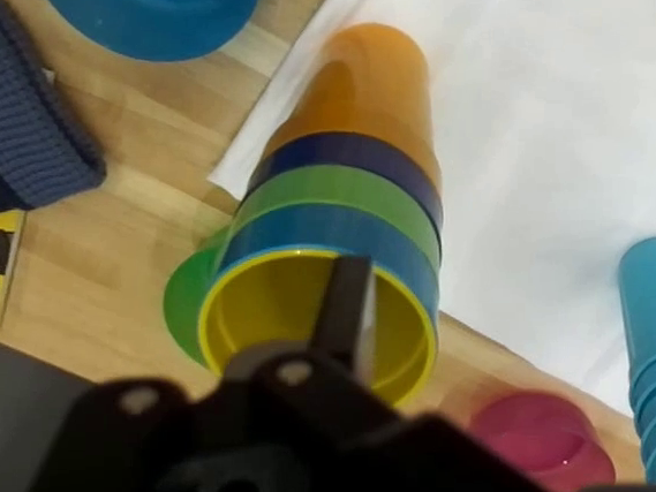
Question: What's the camera's distance to the white cloth at x=571, y=17 in centimeters? Number only.
Answer: 46.2

Question: how far away is point x=82, y=28 from the camera in this shot
In centimeters, please. Number only.
Answer: 47.3

Question: So how far is point x=263, y=375 from the white cloth at x=571, y=17 in centimeters? Number only.
Answer: 40.4

Question: Please tell me the depth of point x=598, y=75 as seen from the camera. In centimeters, please. Number only.
Answer: 48.0

Question: Tell me how far into the scene point x=263, y=375 sits, measured from the camera. In centimeters, please. Number only.
Answer: 11.5

